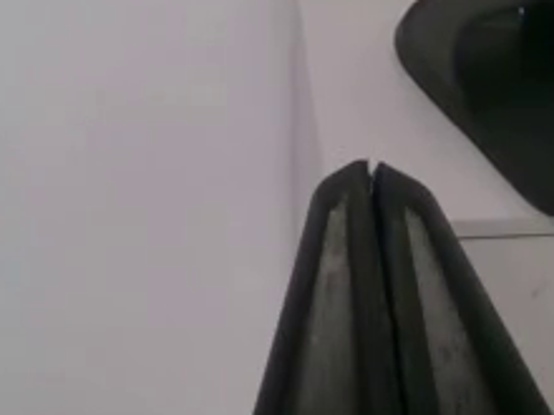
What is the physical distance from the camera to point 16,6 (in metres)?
0.501

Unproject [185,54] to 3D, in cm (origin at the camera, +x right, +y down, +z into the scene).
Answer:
(-5.9, -9.7, 52.6)

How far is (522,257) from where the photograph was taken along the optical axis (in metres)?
0.307

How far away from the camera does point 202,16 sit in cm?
51.3

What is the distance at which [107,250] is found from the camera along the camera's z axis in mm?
607

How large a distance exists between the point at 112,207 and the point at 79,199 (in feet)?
0.076

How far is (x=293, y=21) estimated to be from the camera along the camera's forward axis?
0.512 metres

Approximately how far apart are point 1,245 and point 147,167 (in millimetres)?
126

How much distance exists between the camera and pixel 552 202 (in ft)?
0.958

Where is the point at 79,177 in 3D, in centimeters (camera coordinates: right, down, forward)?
(-13.7, -2.1, 57.0)

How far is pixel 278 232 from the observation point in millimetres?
605

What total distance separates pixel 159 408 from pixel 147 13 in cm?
35.3

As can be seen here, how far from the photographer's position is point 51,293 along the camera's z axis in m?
0.625

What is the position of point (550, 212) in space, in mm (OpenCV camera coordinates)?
(99, 2, 294)

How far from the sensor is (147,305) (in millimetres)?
638

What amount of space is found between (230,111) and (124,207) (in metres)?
0.107
